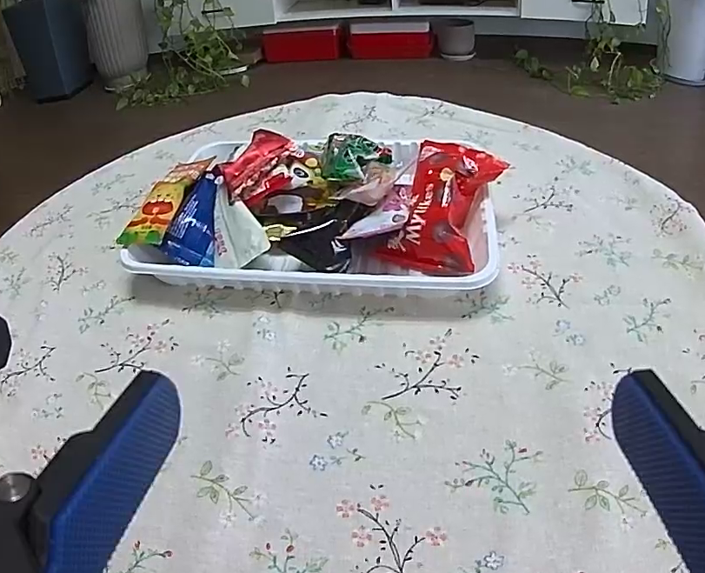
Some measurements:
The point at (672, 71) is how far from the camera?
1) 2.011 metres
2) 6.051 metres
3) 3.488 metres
1) 2.011 metres

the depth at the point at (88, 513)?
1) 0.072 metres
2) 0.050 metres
1) 0.072 metres

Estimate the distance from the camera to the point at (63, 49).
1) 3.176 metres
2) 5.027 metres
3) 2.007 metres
3) 2.007 metres

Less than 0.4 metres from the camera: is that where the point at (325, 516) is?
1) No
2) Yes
2) Yes

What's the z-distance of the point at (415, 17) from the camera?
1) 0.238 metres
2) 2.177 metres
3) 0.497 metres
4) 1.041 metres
2) 2.177 metres

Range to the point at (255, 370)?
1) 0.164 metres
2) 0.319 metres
2) 0.319 metres

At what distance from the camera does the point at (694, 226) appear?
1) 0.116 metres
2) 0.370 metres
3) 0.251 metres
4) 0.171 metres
2) 0.370 metres

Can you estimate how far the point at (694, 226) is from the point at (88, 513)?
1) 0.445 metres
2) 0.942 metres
1) 0.445 metres

